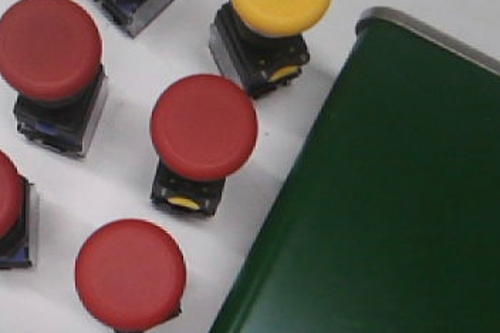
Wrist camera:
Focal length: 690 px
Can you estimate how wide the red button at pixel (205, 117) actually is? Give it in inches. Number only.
1.5
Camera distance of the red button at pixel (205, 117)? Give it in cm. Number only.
24.5
